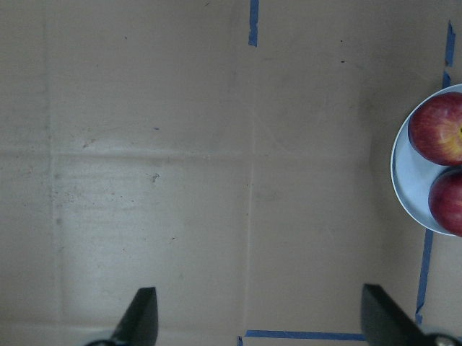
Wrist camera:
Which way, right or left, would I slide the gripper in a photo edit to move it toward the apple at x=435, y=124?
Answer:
right
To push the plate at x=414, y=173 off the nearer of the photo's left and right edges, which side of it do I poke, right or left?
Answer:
left
